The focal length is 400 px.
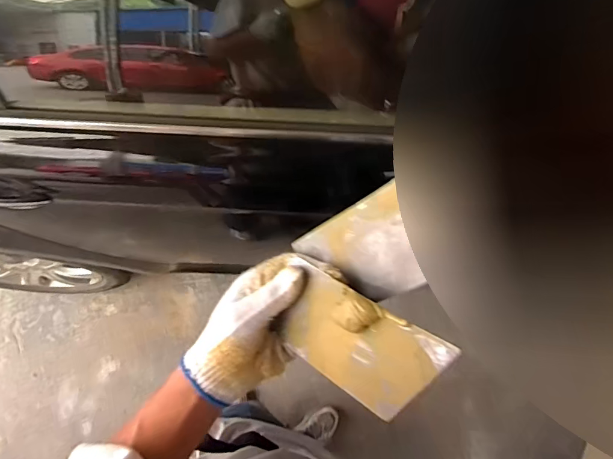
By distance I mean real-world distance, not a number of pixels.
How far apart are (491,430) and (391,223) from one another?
1412 mm

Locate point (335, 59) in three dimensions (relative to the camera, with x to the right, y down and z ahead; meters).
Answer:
(0.055, -0.328, 0.782)

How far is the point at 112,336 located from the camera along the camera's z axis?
4.831 feet

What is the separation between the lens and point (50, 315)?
1515 millimetres

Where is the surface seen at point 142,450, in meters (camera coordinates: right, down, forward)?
(-0.136, 0.184, 0.329)

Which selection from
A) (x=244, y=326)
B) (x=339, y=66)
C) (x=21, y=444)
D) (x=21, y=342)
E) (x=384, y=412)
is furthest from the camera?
(x=21, y=342)

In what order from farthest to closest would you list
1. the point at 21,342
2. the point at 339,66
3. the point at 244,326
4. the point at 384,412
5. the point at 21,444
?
the point at 21,342, the point at 21,444, the point at 339,66, the point at 244,326, the point at 384,412

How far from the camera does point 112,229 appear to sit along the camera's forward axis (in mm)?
1414

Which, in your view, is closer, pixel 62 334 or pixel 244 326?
pixel 244 326

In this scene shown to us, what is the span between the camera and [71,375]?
1.423 m

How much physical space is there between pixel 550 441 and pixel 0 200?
1707 mm

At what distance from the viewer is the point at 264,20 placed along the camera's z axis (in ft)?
2.858

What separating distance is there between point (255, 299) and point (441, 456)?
4.486ft

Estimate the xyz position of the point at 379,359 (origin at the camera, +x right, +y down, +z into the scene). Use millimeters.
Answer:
(51, 91, 285)

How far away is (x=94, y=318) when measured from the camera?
1.493m

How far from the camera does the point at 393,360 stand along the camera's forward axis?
0.280 meters

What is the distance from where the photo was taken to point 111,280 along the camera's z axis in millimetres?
1346

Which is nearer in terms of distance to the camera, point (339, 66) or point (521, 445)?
point (339, 66)

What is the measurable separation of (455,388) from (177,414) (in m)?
1.317

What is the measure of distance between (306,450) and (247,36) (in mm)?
896

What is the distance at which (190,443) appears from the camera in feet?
1.144

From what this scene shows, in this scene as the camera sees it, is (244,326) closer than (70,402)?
Yes

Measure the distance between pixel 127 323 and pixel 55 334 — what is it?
278 millimetres
